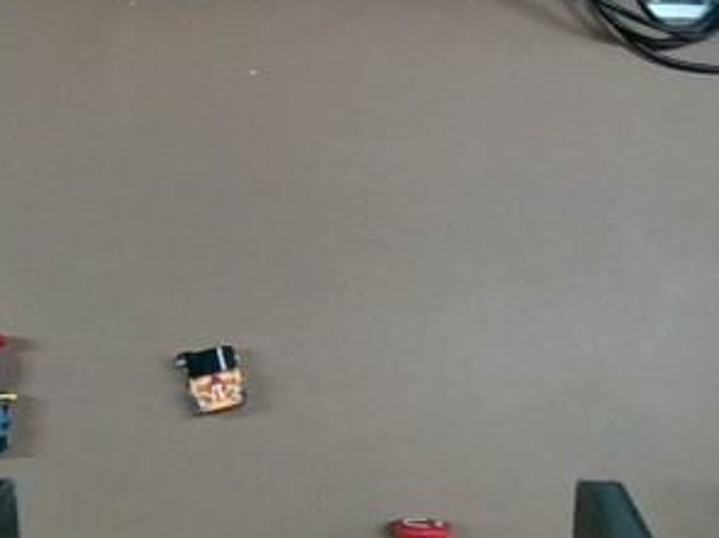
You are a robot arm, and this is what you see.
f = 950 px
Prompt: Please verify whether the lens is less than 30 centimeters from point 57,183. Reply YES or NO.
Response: NO

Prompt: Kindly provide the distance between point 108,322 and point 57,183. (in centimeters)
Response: 10.8 centimeters

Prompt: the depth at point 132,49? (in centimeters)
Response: 69.8 centimeters

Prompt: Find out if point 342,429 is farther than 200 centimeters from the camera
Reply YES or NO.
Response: NO

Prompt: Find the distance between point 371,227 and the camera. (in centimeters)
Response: 69.2 centimeters

